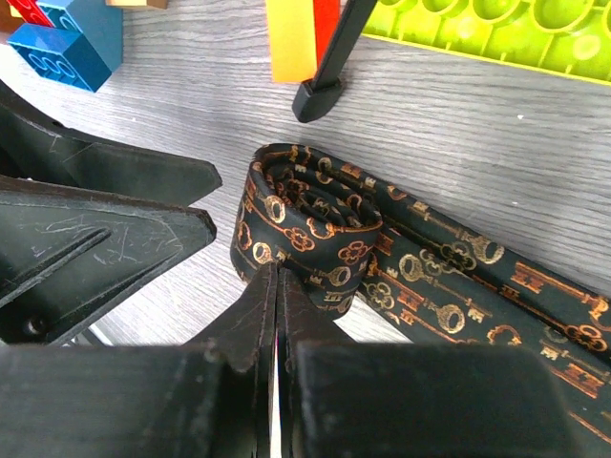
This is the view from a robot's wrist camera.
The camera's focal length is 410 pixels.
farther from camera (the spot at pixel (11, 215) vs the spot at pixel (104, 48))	the spot at pixel (104, 48)
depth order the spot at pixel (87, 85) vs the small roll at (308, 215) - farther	the spot at pixel (87, 85)
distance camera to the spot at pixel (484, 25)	12 centimetres
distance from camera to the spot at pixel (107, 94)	30 centimetres
